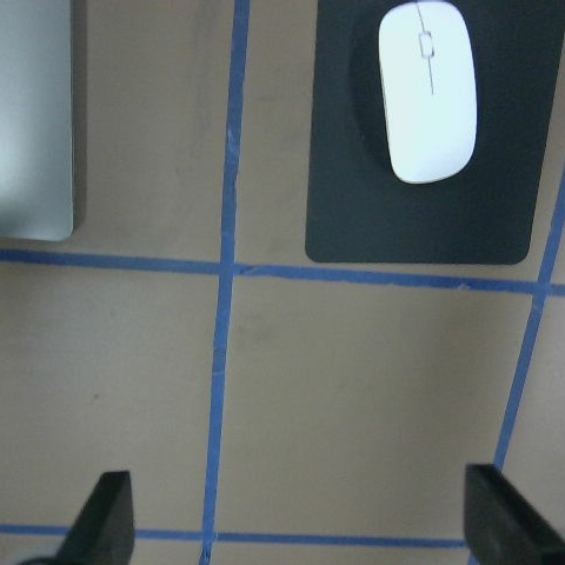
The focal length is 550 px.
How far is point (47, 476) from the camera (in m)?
0.443
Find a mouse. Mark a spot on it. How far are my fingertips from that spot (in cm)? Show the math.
Where the fingertips would meet: at (294, 479), depth ≈ 16.0 cm
Mouse: at (429, 81), depth ≈ 34.2 cm
Forward = object depth - fingertip depth = 34.2 - 16.0 = 18.2 cm
Right of the fingertips ≈ 9.7 cm
Down from the fingertips ≈ -18.3 cm
Straight-line distance = √(forward² + right² + down²) = √(18.2² + 9.7² + (-18.3)²) = 27.6 cm
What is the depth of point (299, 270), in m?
0.400
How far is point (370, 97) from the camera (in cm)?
36.6
